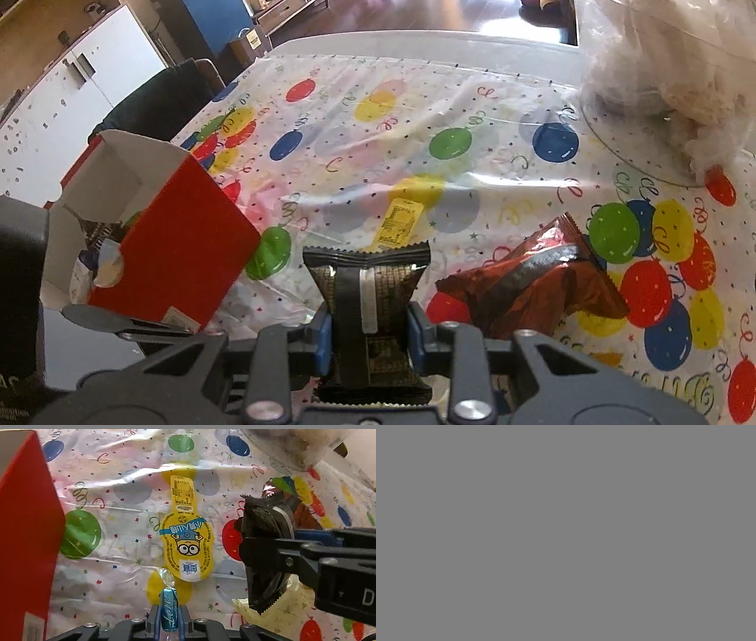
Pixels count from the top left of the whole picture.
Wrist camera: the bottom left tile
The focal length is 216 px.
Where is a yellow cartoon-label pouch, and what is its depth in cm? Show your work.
Position in the image: (187, 542)
Endpoints: (159, 533), (209, 523)
Size in the image = sqrt((209 - 159)**2 + (533 - 523)**2) = 51 px
True size ~ 5.1 cm
Distance = focal length * true size / size in the image = 216 * 5.1 / 51 = 21.6 cm
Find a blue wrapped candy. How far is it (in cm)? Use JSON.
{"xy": [168, 611], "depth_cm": 12.7}
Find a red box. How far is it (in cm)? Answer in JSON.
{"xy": [7, 539], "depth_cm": 8.9}
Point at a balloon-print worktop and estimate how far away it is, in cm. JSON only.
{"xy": [119, 487], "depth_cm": 21.7}
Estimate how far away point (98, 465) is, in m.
0.225
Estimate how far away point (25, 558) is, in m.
0.113
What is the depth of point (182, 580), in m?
0.191
